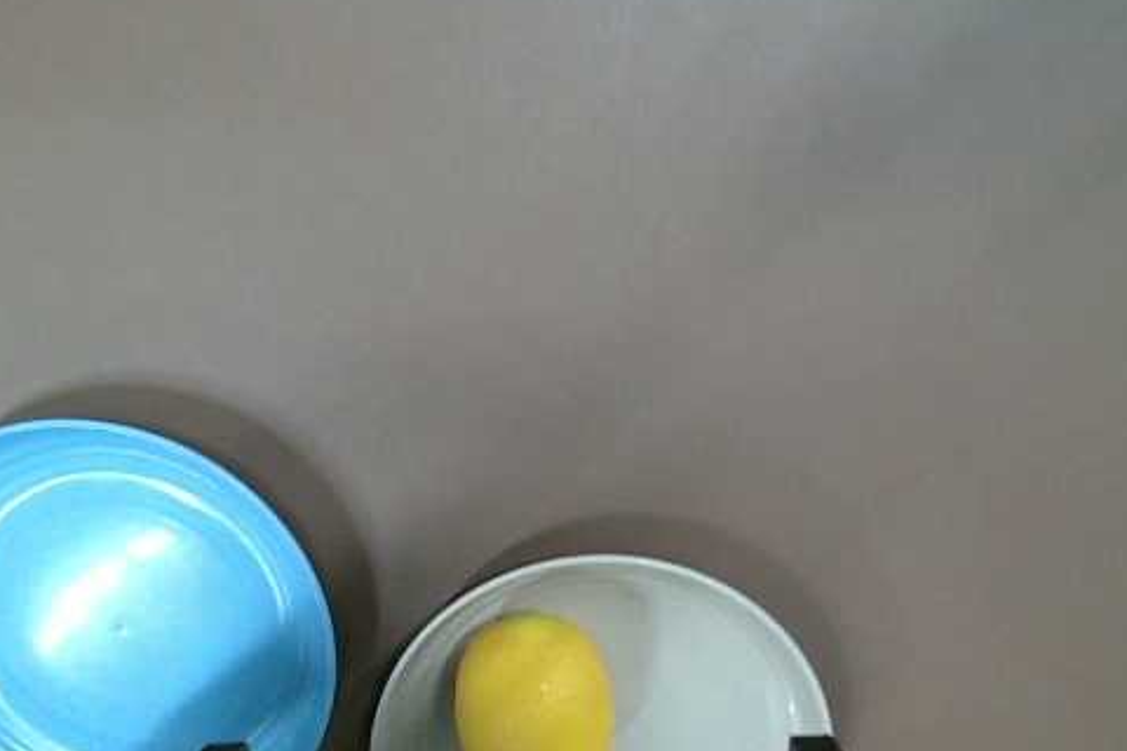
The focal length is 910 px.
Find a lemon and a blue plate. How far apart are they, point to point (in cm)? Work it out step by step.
Lemon: pixel (534, 705), depth: about 34.1 cm
Blue plate: pixel (85, 606), depth: about 37.5 cm
Offset in the image plane: about 19.0 cm
Depth offset = 37.5 - 34.1 = 3.4 cm
Total distance = sqrt(offset in the image plane^2 + depth offset^2) = sqrt(19.0^2 + 3.4^2) = 19.3 cm
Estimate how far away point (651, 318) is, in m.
0.364
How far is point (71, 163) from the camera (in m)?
0.347
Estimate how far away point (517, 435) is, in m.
0.375
